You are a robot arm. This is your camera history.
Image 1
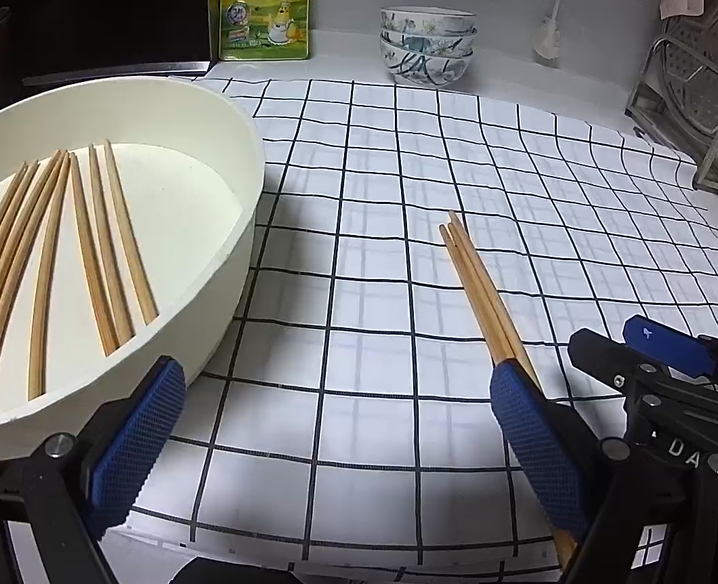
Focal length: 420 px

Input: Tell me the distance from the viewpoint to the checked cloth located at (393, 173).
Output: 0.335 m.
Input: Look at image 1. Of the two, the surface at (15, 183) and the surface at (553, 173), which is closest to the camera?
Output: The surface at (15, 183).
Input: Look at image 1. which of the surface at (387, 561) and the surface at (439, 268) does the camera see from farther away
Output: The surface at (439, 268).
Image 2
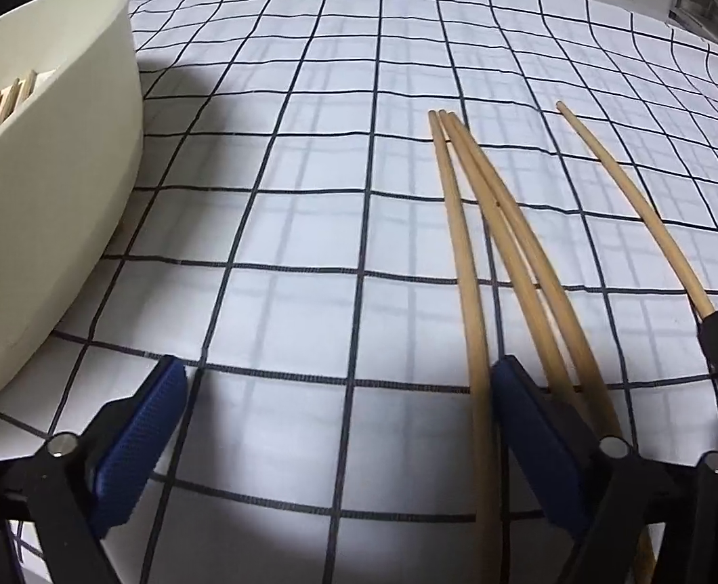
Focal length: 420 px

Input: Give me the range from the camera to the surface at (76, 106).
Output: 0.093 m.
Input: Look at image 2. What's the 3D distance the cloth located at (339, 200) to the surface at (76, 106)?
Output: 0.104 m.
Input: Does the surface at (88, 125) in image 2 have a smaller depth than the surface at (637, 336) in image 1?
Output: Yes.
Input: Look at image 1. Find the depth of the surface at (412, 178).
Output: 0.335 m.
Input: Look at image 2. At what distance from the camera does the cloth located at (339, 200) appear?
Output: 0.162 m.
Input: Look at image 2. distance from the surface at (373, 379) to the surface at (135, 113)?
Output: 0.142 m.
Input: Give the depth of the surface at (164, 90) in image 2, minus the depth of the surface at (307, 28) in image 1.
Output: -0.267 m.
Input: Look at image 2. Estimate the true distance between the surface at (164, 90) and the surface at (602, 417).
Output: 0.277 m.
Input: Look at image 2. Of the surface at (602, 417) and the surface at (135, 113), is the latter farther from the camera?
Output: Yes.
